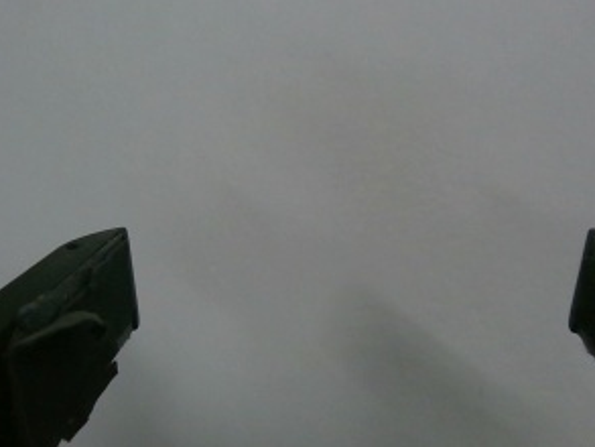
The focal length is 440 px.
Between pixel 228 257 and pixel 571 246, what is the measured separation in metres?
0.12

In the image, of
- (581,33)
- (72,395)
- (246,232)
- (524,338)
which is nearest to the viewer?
(72,395)

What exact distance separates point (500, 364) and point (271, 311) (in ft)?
0.26

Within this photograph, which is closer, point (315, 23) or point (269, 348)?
point (269, 348)

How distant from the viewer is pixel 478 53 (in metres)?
0.19

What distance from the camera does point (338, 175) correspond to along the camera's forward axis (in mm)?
174

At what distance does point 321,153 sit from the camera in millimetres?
178

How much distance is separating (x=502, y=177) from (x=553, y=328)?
0.190 ft

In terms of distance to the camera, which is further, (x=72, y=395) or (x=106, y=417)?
(x=106, y=417)

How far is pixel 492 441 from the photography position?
13.5cm

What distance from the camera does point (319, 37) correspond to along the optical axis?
0.666 ft

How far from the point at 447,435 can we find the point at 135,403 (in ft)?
0.34

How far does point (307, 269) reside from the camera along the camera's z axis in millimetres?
161

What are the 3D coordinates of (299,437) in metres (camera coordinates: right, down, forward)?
(0.001, 0.068, 0.140)

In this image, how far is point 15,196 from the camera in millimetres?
182

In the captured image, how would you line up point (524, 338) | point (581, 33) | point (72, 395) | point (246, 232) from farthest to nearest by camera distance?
point (581, 33), point (246, 232), point (524, 338), point (72, 395)

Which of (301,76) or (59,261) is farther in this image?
(301,76)

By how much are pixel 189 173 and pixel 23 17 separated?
133mm

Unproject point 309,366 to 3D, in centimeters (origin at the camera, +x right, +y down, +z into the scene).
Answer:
(0.4, 4.8, 14.8)

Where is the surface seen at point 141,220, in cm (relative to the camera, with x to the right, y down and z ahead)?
(-6.1, -0.1, 17.3)

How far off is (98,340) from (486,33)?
201 millimetres

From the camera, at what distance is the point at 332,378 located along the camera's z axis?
0.479 ft

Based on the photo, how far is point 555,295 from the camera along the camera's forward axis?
0.491 ft
